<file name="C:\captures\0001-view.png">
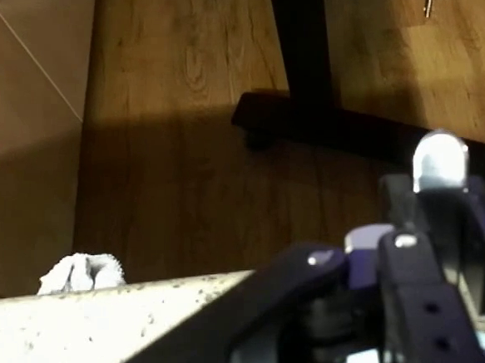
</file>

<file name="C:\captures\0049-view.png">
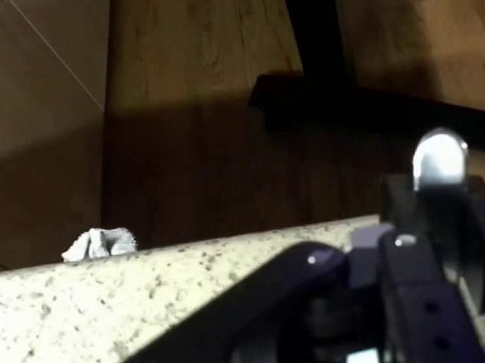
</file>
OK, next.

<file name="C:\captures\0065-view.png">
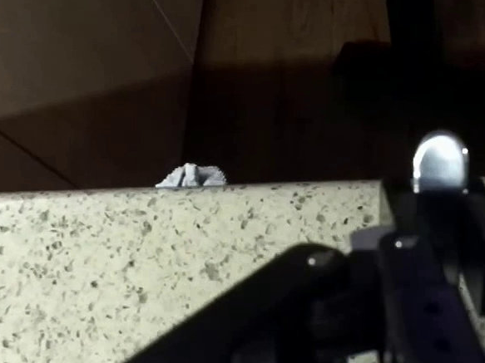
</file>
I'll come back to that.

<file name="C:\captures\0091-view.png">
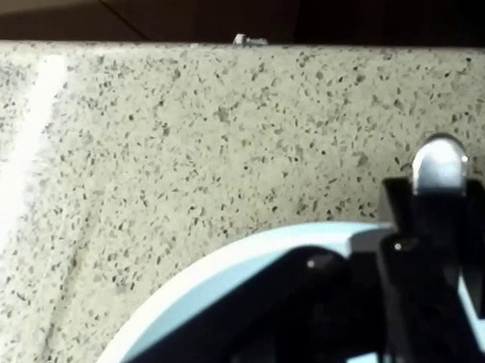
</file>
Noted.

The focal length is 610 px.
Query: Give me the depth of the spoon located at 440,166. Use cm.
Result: 15.7 centimeters.
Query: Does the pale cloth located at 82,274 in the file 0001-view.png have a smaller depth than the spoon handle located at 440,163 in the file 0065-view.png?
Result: No.
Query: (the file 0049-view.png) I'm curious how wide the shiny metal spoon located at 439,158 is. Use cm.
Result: 1.4 centimeters.
